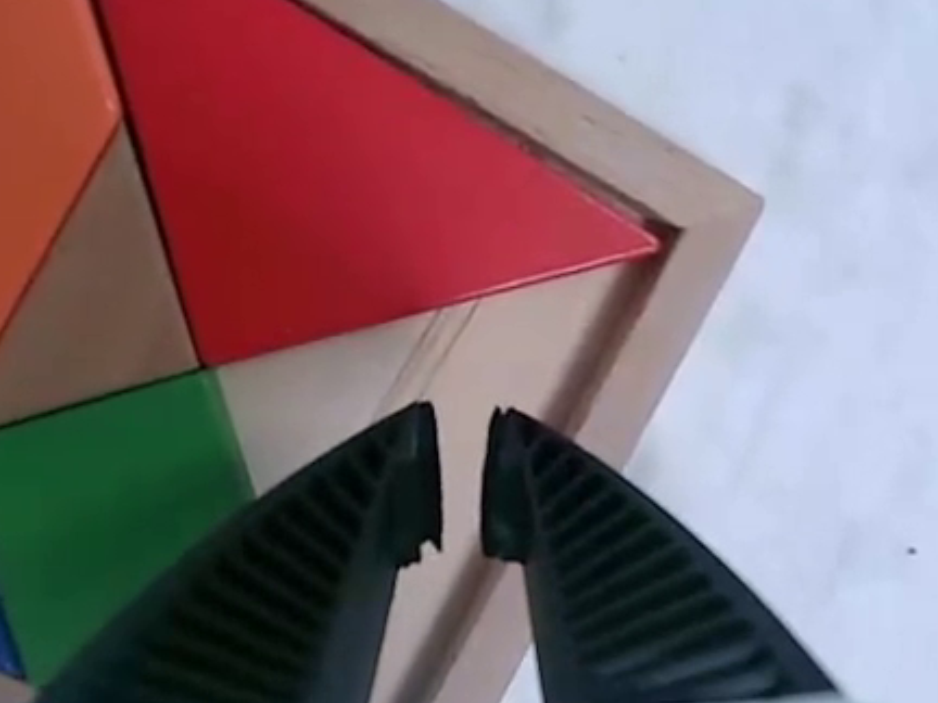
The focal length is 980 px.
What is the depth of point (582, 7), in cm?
15.4
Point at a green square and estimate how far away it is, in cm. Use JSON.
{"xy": [87, 495], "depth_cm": 14.3}
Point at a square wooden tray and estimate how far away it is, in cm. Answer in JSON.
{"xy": [580, 350], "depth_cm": 15.6}
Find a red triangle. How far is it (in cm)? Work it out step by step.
Location: (335, 198)
Edges: (191, 324), (368, 48)
Size in the image = √((368 - 191)² + (324 - 48)²) = 328 px
Actual size ≈ 4.8 cm
Depth = focal length · actual size / size in the image = 980 · 4.8 / 328 = 14.3 cm
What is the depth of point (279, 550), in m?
0.102
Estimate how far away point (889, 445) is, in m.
0.165
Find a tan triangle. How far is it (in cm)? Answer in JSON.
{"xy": [98, 328], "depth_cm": 14.2}
